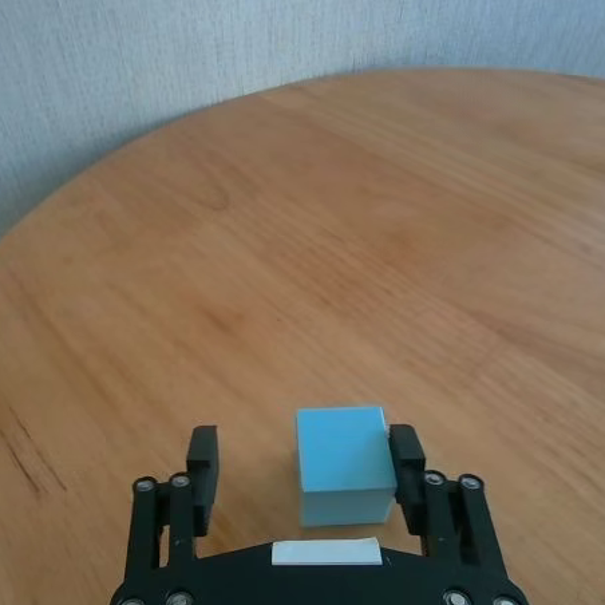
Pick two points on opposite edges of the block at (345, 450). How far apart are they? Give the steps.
Real size ≈ 4.1 cm
Edges: (343, 406), (349, 524)
Size in pixels = √((349 - 343)² + (524 - 406)²) = 118 px
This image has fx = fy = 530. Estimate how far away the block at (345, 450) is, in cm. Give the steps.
Distance = focal length · real size / size in pixels = 530 · 4.1 / 118 = 18.4 cm
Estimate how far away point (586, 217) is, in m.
0.297
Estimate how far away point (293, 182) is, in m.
0.332
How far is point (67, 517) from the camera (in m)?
0.191
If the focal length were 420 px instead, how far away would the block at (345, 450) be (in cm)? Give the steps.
Distance = focal length · real size / size in pixels = 420 · 4.1 / 118 = 14.6 cm
